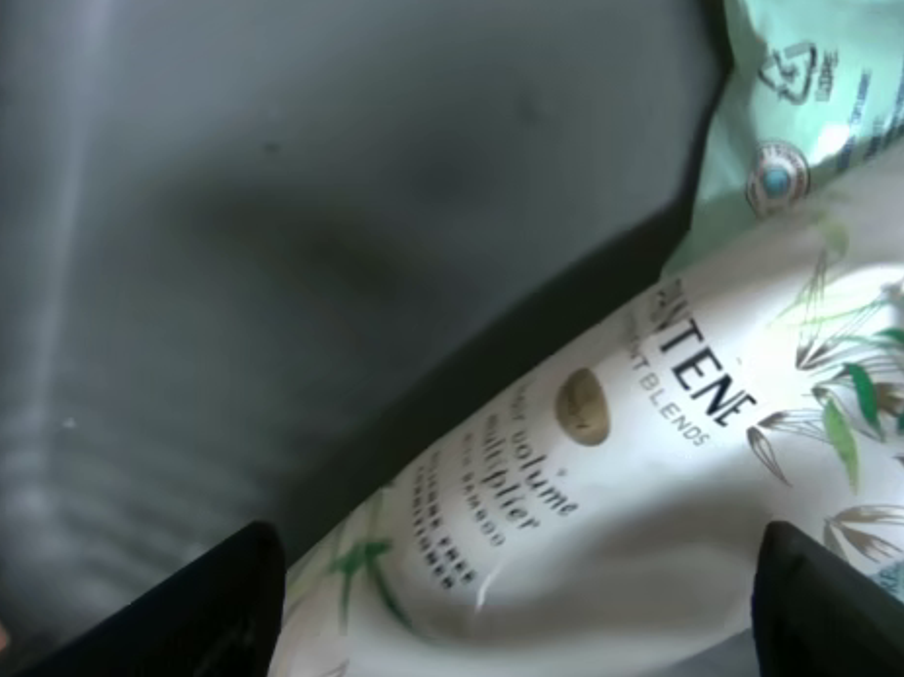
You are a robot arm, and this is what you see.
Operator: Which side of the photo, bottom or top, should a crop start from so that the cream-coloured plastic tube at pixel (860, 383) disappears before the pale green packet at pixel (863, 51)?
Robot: bottom
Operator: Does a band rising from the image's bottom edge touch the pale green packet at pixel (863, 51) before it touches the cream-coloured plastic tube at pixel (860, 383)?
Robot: no
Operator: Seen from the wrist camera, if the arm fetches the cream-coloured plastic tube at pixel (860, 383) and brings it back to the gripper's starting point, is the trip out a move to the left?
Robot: no
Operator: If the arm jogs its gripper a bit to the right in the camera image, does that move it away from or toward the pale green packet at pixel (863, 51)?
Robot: toward
